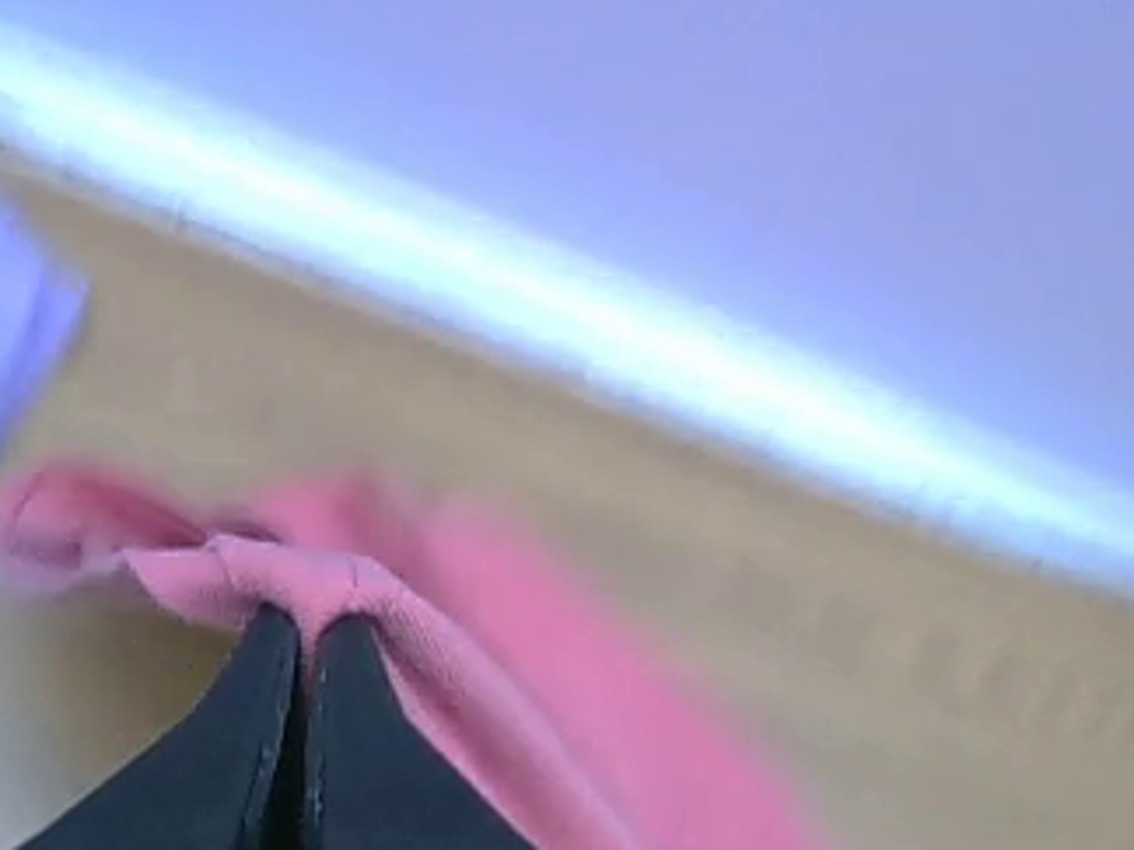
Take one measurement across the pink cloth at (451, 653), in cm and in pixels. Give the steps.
True size: about 33.3 cm
Edges: (95, 468), (822, 847)
Apparent size = sqrt((822 - 95)^2 + (847 - 468)^2) = 820 px
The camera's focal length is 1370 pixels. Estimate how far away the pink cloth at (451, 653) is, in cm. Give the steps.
Depth = focal length * true size / apparent size = 1370 * 33.3 / 820 = 55.6 cm
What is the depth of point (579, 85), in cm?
49.5
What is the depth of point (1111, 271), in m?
0.50
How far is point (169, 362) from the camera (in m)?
0.57
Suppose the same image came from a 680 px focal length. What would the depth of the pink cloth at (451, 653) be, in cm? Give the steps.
Depth = focal length * true size / apparent size = 680 * 33.3 / 820 = 27.6 cm
